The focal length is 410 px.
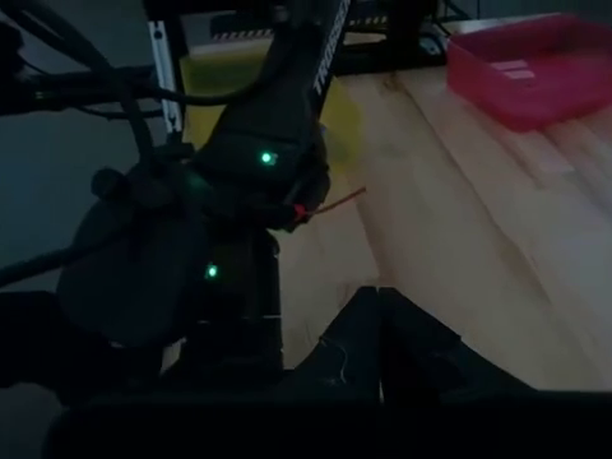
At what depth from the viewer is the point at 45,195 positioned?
1.848 meters

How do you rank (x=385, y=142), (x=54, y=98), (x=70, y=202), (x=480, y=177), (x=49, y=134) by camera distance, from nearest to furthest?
(x=480, y=177) < (x=385, y=142) < (x=54, y=98) < (x=70, y=202) < (x=49, y=134)

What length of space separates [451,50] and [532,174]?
242mm

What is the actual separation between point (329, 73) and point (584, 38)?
60.6cm

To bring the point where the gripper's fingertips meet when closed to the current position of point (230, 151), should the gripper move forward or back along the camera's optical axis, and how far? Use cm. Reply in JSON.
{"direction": "forward", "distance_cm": 14.3}

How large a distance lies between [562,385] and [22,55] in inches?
31.41

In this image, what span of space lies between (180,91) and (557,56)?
0.615 metres

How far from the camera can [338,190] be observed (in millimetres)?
473

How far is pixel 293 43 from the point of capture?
0.910ft

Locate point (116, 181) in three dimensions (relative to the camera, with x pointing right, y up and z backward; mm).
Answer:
(-80, 20, -181)

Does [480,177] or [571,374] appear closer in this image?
[571,374]

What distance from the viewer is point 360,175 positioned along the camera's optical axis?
0.489m

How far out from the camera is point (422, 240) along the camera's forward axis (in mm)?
409

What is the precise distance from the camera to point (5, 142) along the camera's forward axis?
2178 mm

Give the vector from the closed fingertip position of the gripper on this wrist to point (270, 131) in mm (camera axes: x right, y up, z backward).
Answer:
(-40, 78, -146)

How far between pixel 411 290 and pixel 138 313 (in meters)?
0.257

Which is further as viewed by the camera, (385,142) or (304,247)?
(385,142)

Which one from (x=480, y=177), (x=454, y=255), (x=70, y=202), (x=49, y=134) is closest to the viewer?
(x=454, y=255)

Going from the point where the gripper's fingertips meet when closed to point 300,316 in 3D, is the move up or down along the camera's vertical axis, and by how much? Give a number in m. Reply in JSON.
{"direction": "down", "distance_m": 0.056}

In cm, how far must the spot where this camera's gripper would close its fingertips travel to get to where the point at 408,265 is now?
29.1

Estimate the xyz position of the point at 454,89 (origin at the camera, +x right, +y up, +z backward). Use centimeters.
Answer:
(22.9, 21.5, -62.0)

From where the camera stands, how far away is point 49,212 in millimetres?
1772

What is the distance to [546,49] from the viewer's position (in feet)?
2.192

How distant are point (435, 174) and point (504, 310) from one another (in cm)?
19.4

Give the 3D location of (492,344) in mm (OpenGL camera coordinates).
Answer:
(152, -94, -323)

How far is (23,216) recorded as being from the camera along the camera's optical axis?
176.3 centimetres

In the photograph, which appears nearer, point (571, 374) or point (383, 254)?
point (571, 374)
